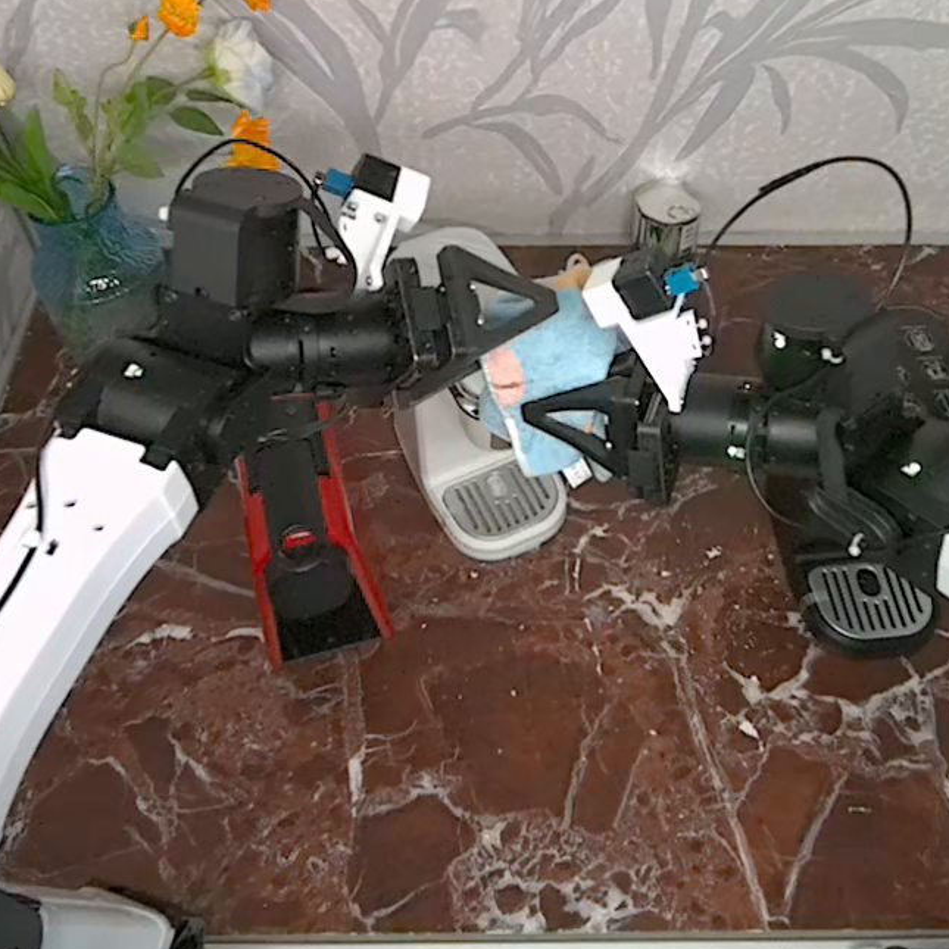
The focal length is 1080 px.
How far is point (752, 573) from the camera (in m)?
0.973
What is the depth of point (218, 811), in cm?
84.6
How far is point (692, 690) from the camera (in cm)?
90.4
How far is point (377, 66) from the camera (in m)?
1.102
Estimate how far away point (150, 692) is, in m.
0.906
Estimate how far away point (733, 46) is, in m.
1.087
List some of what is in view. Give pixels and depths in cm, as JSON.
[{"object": "blue glass vase", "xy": [83, 262], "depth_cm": 105.1}]
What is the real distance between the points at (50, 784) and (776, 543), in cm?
64.2
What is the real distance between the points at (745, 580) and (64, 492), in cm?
64.9
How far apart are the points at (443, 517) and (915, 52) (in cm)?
66.2
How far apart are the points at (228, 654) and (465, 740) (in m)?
0.218
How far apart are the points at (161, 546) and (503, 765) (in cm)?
46.0
